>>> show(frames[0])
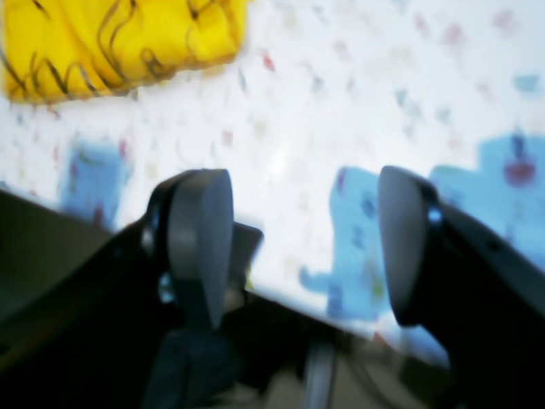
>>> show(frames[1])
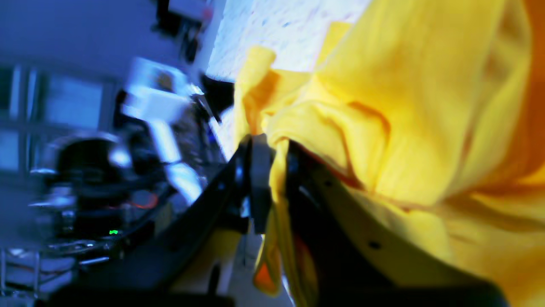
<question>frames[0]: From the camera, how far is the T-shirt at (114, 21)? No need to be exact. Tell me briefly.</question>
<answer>Depth: 0.24m.</answer>
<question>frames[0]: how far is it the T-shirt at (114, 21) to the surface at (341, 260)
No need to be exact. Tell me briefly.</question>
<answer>approx 0.21m</answer>
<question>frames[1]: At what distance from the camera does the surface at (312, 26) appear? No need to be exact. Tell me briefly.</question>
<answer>Approximately 0.30m.</answer>
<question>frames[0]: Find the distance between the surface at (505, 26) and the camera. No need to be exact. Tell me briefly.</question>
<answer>Roughly 0.18m from the viewpoint.</answer>
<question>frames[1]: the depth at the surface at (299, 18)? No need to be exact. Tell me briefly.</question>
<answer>The depth is 0.33m.</answer>
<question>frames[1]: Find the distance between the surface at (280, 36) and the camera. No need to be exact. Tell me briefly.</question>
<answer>Roughly 0.37m.</answer>
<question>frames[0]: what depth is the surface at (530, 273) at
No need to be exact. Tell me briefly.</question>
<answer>0.06m from the camera.</answer>
